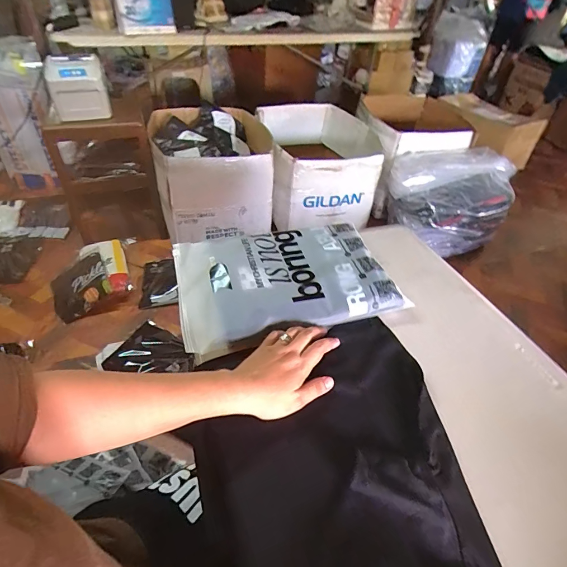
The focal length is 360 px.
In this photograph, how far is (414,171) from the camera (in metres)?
1.504

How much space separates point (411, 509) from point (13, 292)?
5.527 ft

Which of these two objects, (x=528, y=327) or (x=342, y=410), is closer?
(x=342, y=410)

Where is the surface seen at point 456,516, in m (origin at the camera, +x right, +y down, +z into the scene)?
(0.172, 0.233, 0.361)

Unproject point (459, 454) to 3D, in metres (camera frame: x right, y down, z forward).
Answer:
(0.200, 0.195, 0.412)

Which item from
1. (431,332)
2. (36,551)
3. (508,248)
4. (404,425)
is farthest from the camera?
(508,248)

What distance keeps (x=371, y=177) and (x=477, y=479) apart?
1.353 m

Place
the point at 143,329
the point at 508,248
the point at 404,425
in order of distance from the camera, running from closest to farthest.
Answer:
the point at 404,425, the point at 143,329, the point at 508,248

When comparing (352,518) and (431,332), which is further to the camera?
(431,332)

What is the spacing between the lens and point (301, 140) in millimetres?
2025

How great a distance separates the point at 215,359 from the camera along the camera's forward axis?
19.62 inches

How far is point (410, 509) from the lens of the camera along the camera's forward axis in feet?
1.190

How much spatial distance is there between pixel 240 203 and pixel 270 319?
1063mm

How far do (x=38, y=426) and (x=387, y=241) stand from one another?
0.604m

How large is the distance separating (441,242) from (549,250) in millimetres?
762

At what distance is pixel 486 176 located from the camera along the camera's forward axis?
1.631m

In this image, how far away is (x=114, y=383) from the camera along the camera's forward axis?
14.38 inches

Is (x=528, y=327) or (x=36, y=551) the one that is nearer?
(x=36, y=551)

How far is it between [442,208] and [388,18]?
120.0cm

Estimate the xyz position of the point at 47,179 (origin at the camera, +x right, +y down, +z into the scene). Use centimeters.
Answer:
(-126.1, -55.5, 193.9)

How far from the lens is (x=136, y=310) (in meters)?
1.423

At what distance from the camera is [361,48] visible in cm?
223.3

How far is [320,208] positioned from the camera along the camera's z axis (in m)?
1.615
